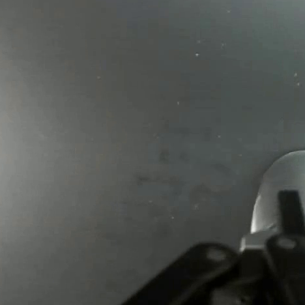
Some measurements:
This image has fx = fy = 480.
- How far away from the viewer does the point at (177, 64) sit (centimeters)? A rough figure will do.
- Roughly 50 centimeters
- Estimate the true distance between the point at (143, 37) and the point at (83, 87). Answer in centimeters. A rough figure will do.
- Roughly 8 centimeters
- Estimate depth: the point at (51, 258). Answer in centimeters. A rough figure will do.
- Roughly 58 centimeters
